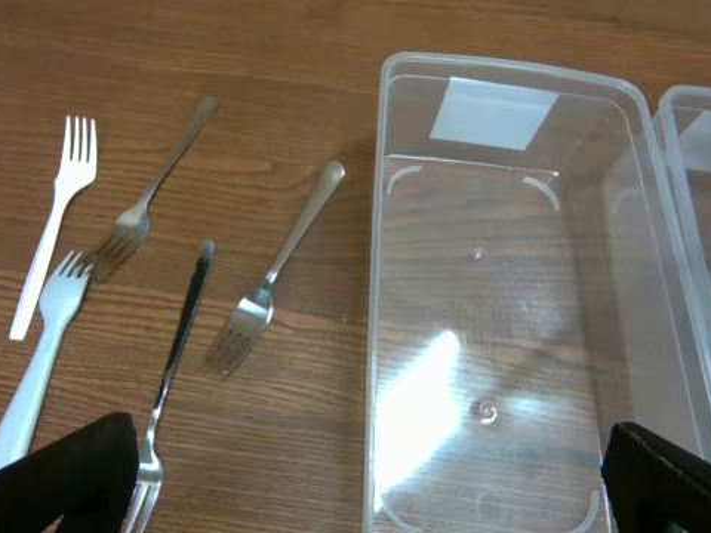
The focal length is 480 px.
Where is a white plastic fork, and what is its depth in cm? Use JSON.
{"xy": [80, 142], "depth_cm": 37.6}
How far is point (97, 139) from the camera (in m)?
0.380
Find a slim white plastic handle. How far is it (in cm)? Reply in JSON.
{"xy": [48, 242], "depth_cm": 34.0}
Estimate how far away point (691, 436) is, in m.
0.262
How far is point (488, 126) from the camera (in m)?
0.374
